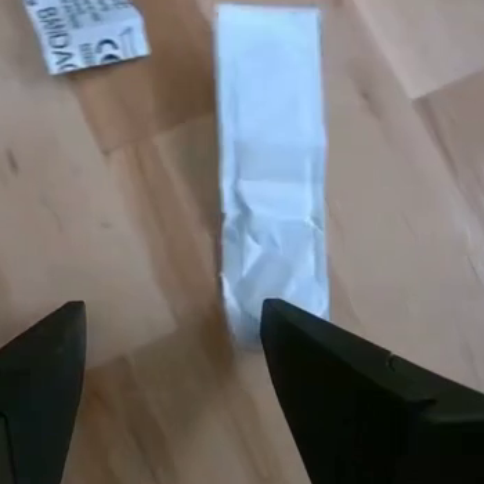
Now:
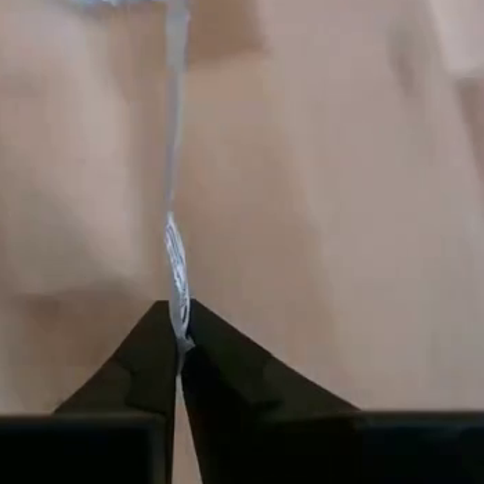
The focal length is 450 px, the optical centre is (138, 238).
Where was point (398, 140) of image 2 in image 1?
[382, 161]
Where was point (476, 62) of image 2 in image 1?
[426, 86]
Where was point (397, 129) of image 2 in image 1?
[378, 151]
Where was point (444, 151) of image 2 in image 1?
[422, 165]
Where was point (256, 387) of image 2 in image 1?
on the gripper
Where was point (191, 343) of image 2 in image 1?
on the gripper
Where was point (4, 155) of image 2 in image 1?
out of view
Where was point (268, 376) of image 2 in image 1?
on the gripper
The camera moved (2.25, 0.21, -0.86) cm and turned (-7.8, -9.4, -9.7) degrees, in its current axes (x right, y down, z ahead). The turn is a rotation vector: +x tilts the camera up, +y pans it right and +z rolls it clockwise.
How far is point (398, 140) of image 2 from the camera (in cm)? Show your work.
In image 1: (382, 161)
Lens distortion: small
Without the rotation = (382, 161) rotated by (7.8, 9.4, 9.7) degrees = (514, 139)
Disparity in x = 514 − 398 = 116 px
Pixels from centre = 514 − 138 = 376 px
Depth = (focal length × move right − pixels from centre × move ahead) / disparity = (450 × 2.25 − 376 × (-0.86)) / 116 = (1012.5 − (-323.36)) / 116 = 1335.86 / 116 = 11.5 cm
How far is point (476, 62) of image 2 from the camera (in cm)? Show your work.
In image 1: (426, 86)
Lens distortion: too large to triangulate
Depth ≈ 11.5 cm
